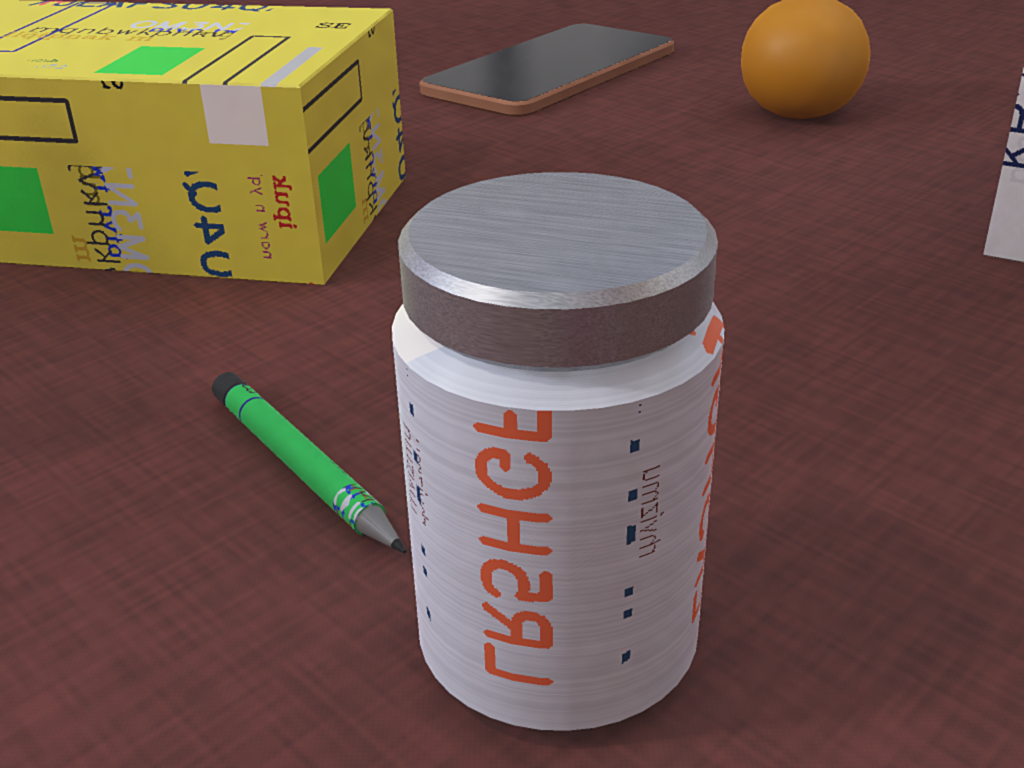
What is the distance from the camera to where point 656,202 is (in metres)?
0.214

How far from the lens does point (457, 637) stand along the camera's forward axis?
227 mm

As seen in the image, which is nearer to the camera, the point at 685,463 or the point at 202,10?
the point at 685,463

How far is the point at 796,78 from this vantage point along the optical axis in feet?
1.779

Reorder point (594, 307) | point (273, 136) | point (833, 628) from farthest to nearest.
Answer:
point (273, 136) → point (833, 628) → point (594, 307)

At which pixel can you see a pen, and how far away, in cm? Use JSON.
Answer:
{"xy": [306, 460], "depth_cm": 30.9}

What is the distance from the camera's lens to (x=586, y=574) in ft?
0.683

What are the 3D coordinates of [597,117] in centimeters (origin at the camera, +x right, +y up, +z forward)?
(4.5, 14.0, 58.5)

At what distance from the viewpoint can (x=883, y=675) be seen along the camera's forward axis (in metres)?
0.248

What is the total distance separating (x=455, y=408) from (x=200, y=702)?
0.335 ft

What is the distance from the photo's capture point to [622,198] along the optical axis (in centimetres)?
21.6

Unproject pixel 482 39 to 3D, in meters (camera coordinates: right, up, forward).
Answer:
(-0.019, 0.225, 0.726)

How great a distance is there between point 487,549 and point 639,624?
0.036 metres

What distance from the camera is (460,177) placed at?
0.516 m

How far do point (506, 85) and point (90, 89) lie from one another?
26.4 cm

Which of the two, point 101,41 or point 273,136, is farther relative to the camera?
point 101,41

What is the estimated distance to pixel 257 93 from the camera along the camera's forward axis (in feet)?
1.268

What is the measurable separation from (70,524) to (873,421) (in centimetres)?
23.2
